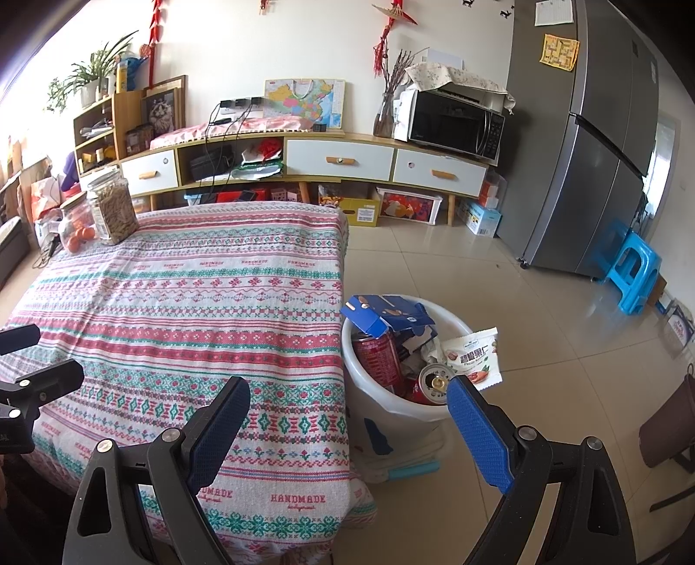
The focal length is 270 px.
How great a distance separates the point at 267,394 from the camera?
0.23 m

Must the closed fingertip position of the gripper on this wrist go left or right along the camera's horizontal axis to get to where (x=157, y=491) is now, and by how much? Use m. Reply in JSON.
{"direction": "left", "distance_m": 0.048}

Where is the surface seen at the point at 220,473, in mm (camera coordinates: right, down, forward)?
(-100, 130, 161)

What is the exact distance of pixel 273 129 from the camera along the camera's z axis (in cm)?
94.8

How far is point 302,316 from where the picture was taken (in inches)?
12.21

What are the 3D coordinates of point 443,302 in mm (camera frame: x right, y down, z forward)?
(316, -12, 856)

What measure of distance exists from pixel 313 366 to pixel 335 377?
2.5 cm

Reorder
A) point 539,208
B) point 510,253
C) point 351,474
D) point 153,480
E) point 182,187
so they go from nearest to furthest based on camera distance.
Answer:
point 153,480 < point 351,474 < point 539,208 < point 182,187 < point 510,253

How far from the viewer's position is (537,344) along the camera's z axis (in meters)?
0.75

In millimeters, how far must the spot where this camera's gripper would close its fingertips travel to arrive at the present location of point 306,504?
120

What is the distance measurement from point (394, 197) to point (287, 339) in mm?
1145

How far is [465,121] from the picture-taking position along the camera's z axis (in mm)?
892

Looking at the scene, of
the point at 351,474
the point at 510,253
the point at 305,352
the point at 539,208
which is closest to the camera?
the point at 351,474

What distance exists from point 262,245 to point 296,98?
114.3 cm

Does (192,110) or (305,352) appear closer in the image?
(305,352)

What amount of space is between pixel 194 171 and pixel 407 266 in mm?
1081

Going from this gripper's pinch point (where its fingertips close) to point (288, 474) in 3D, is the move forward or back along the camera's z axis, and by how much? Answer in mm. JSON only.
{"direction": "forward", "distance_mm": 47}

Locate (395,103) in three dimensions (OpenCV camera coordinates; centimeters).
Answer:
(23.1, -100.4, 103.5)

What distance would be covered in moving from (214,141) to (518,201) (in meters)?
1.48

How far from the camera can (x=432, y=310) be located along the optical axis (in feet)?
1.22

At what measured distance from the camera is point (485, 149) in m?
0.98

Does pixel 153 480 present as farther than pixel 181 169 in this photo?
No

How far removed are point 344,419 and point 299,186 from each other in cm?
115.7

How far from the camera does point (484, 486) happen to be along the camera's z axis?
422 mm

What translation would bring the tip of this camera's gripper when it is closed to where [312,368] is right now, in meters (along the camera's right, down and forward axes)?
(-0.037, 0.025, 0.128)

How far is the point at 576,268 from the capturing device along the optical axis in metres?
1.09
